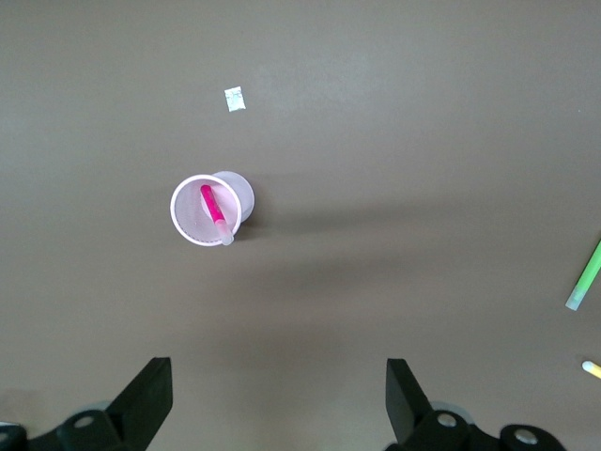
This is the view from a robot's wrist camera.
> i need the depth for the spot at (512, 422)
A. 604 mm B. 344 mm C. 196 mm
A
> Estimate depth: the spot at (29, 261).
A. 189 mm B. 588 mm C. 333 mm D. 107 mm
B
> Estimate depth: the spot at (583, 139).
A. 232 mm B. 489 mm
B
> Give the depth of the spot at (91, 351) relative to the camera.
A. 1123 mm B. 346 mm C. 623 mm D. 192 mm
C
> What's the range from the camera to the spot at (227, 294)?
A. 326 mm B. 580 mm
B
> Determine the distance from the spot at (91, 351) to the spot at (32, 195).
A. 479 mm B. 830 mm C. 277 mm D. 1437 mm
C
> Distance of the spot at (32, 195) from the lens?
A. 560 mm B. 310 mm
A
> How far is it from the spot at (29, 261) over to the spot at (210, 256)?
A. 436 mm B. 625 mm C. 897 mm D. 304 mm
D
